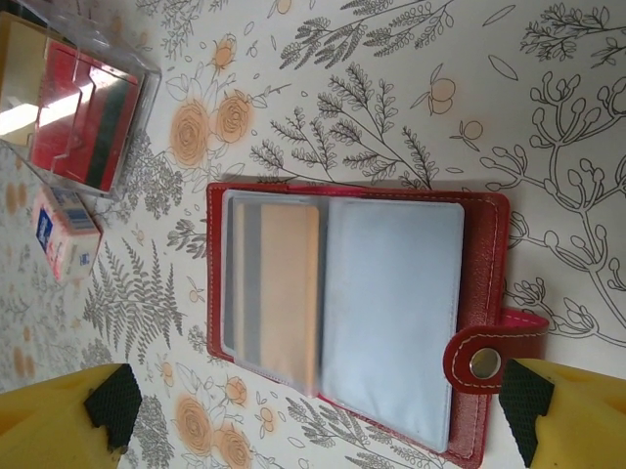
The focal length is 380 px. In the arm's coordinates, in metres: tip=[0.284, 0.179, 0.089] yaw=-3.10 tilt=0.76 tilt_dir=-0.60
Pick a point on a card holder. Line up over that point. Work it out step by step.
Card holder: pixel (484, 249)
Where the gripper would land: (426, 322)
Offset right in the image ≈ 0.021 m
Offset up in the image ≈ 0.028 m
Image right, in the arm's axes = (cos(yaw), sin(yaw)) = (cos(-3.10), sin(-3.10)) = (-0.999, -0.042)
Image up, in the arm's axes = (-sin(yaw), cos(yaw)) = (0.042, -0.999)
Move = offset right × image right + offset up × image up = 0.021 × (-0.999, -0.042) + 0.028 × (0.042, -0.999) = (-0.020, -0.029) m
Target = tip + move = (0.284, 0.179) + (-0.020, -0.029) = (0.264, 0.150) m
Distance to move = √((-0.020)² + (-0.029)²) = 0.035 m
Lined up already (within 0.02 m)? 0.035 ≥ 0.02, so no
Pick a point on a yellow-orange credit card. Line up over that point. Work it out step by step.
Yellow-orange credit card: pixel (285, 294)
Where the gripper would land: (426, 322)
Offset right in the image ≈ -0.070 m
Offset up in the image ≈ 0.005 m
Image right, in the arm's axes = (cos(yaw), sin(yaw)) = (cos(-3.10), sin(-3.10)) = (-0.999, -0.042)
Image up, in the arm's axes = (-sin(yaw), cos(yaw)) = (0.042, -0.999)
Move = offset right × image right + offset up × image up = -0.070 × (-0.999, -0.042) + 0.005 × (0.042, -0.999) = (0.070, -0.002) m
Target = tip + move = (0.284, 0.179) + (0.070, -0.002) = (0.354, 0.177) m
Distance to move = √(0.070² + (-0.002)²) = 0.070 m
Lined up already (within 0.02 m)? 0.070 ≥ 0.02, so no
